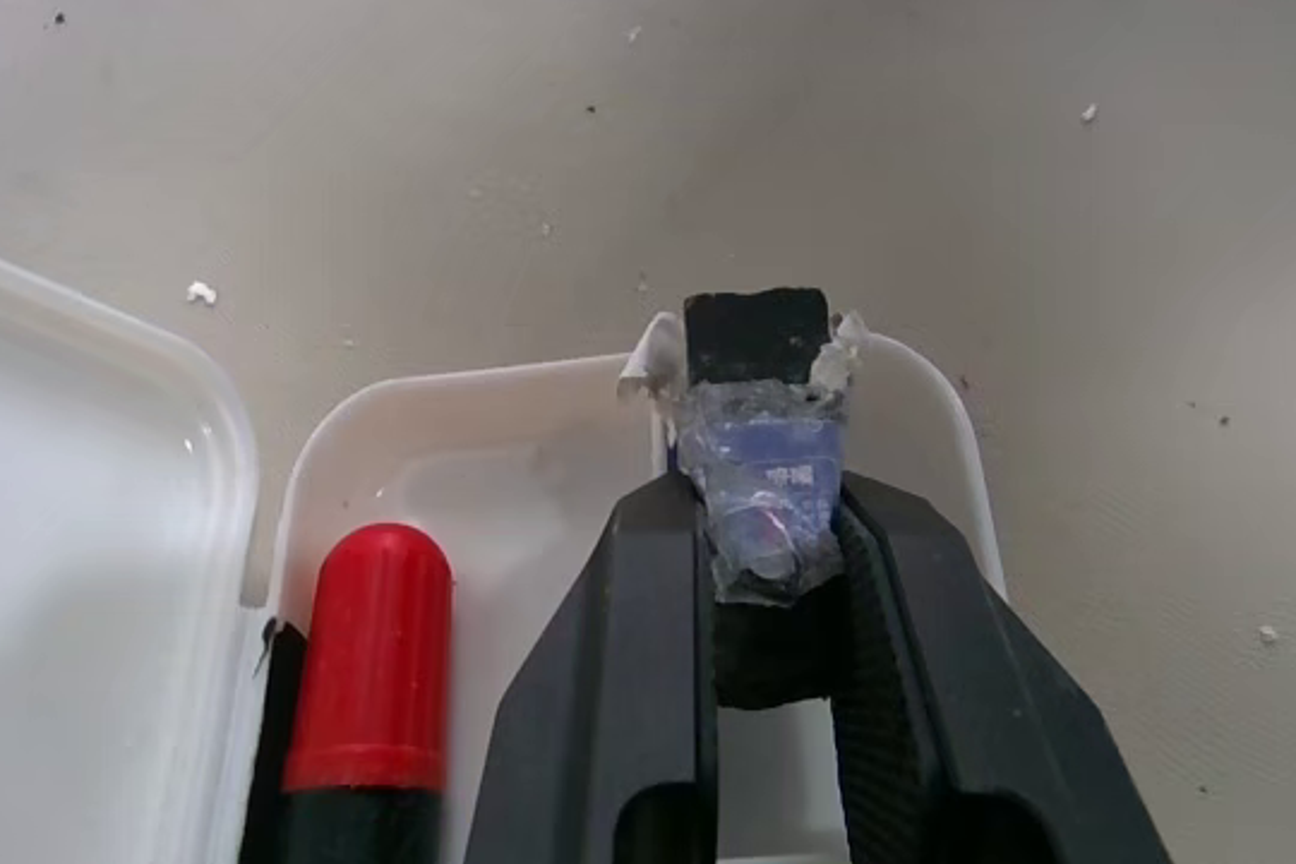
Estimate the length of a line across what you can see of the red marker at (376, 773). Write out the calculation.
Actual span ≈ 1.7 cm
Edge pixels: (287, 762), (442, 782)
Span in the image = √((442 - 287)² + (782 - 762)²) = 156 px
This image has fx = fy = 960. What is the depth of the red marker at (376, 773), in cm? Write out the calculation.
Depth = focal length · actual span / span in the image = 960 · 1.7 / 156 = 10.5 cm
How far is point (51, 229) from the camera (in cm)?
17.1
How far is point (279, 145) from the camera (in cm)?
17.4
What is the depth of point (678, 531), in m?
0.077
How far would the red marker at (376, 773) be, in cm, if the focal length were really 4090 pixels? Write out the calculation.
Depth = focal length · actual span / span in the image = 4090 · 1.7 / 156 = 44.6 cm
